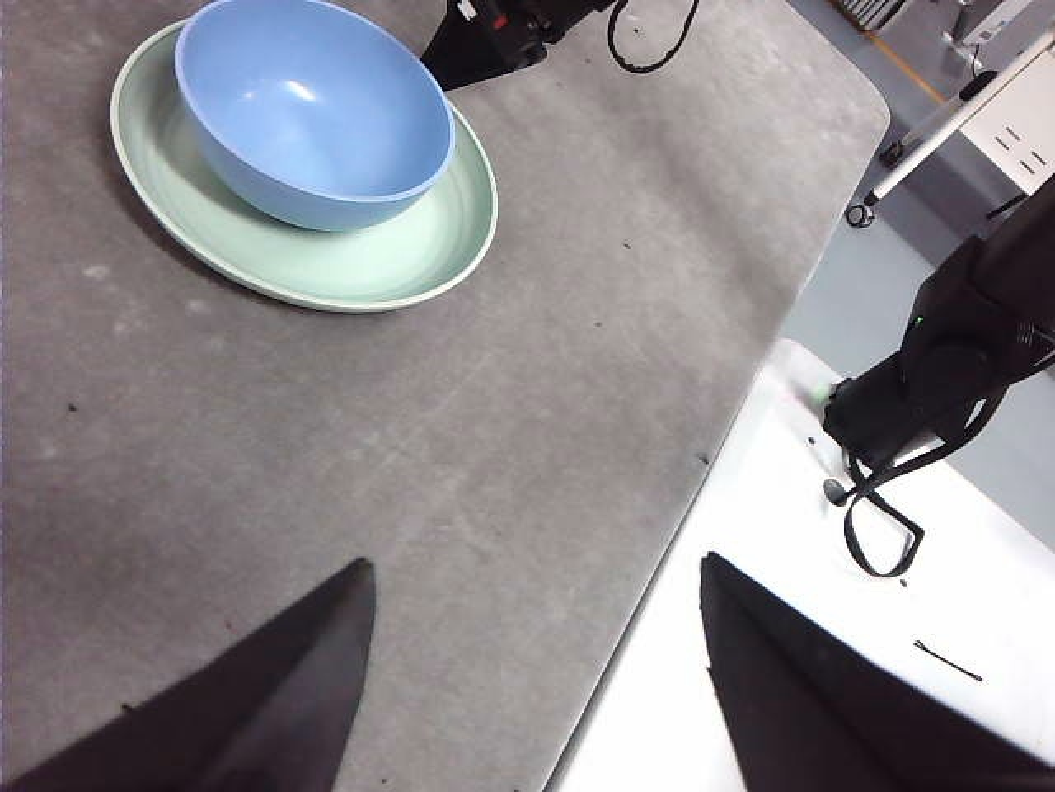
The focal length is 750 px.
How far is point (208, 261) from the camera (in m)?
0.34
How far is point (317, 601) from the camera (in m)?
0.10
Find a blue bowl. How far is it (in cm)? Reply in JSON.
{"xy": [320, 116], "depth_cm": 43.2}
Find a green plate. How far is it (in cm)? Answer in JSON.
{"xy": [401, 263], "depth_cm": 41.6}
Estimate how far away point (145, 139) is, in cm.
36.7
